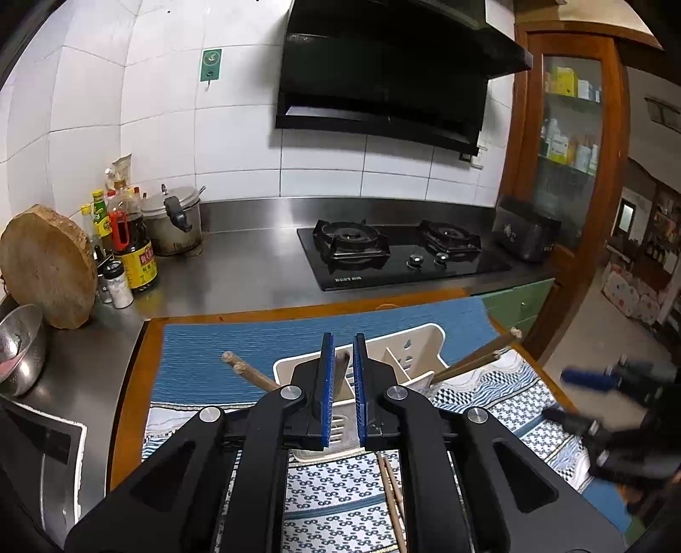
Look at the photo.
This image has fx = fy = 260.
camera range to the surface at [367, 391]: 3.1 inches
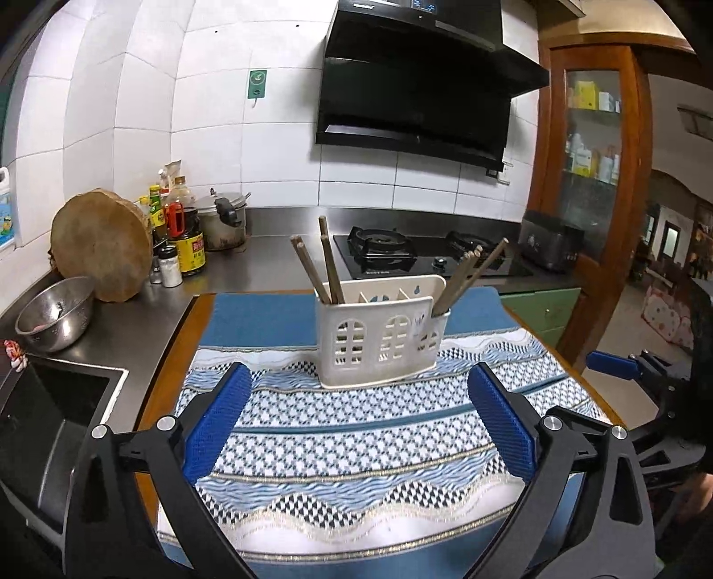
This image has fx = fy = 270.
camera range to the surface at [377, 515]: 8.5 inches
